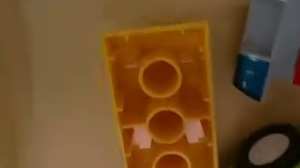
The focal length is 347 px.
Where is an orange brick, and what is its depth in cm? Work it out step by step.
Pixel: (164, 101)
Edge pixels: (117, 123), (214, 110)
Apparent size = √((214 - 117)² + (123 - 110)²) = 98 px
True size ≈ 3.3 cm
Depth = focal length · true size / apparent size = 347 · 3.3 / 98 = 11.7 cm
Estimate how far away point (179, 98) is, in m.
0.117
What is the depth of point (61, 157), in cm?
14.0
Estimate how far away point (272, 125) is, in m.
0.145
